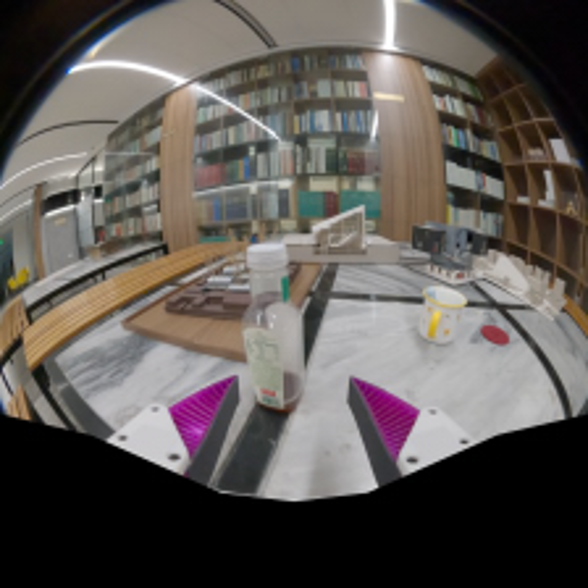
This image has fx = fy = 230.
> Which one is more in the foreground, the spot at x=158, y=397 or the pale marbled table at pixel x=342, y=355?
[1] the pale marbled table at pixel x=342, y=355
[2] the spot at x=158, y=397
[2]
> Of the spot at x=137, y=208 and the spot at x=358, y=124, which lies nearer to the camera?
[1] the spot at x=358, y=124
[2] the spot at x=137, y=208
[1]
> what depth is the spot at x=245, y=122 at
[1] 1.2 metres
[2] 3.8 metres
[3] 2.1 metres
[3]
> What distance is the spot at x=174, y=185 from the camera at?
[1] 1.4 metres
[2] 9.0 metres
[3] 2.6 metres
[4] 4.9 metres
[3]
